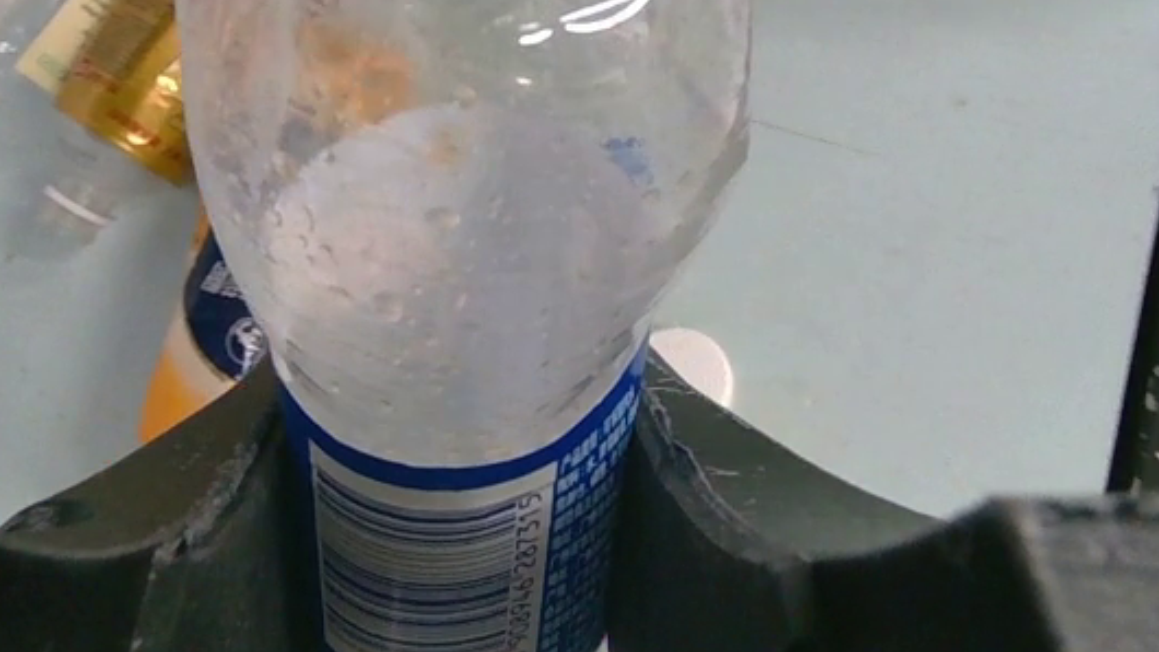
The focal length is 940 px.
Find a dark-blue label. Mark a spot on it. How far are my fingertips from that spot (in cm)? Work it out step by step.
Where the fingertips would meet: pixel (470, 328), depth ≈ 14.9 cm
Dark-blue label: pixel (462, 552), depth ≈ 9.0 cm
Forward = object depth - fingertip depth = 9.0 - 14.9 = -5.9 cm
Right of the fingertips ≈ 0.0 cm
Down from the fingertips ≈ 1.5 cm
Distance = sqrt(forward^2 + right^2 + down^2) = sqrt((-5.9)^2 + 0.0^2 + 1.5^2) = 6.1 cm
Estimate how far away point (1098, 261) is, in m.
0.329
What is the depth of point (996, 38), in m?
0.364
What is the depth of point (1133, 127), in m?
0.341
